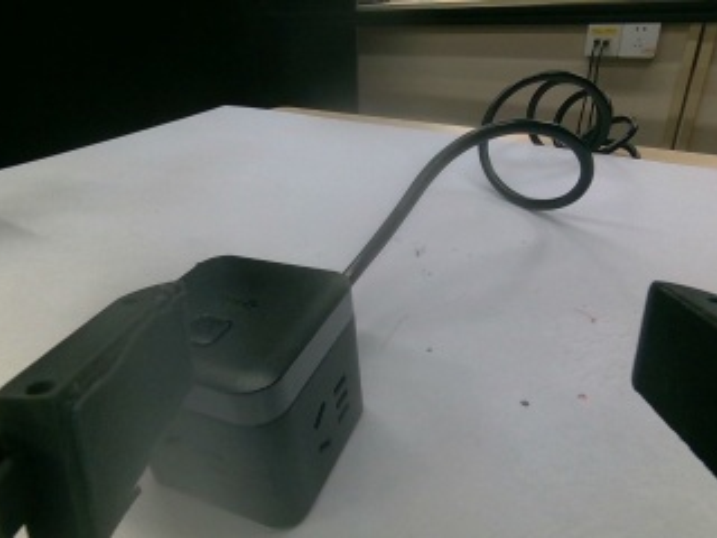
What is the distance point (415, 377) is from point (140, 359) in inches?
5.49

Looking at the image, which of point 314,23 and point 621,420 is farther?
point 314,23

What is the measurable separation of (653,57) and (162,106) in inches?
48.07

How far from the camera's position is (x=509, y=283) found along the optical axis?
0.817 ft

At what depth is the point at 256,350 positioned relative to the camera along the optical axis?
0.417 ft

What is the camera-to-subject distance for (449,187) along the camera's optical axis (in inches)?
14.45

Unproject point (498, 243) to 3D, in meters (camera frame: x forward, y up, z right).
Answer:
(0.286, 0.015, 0.083)

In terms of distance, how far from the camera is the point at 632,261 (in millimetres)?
257

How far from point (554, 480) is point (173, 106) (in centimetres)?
110.7

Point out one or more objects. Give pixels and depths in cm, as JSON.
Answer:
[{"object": "cube", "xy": [267, 379], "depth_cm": 11.9}]

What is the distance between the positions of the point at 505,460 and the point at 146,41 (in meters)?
1.080

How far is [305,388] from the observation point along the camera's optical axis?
0.437ft

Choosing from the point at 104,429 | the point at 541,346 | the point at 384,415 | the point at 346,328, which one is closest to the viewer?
the point at 104,429

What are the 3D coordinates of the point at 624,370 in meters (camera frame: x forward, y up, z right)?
(0.189, -0.040, 0.105)

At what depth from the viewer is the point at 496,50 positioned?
147.5cm

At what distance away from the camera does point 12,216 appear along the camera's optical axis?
385 mm

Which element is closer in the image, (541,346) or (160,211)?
(541,346)

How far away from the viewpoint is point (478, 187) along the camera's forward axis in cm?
36.2
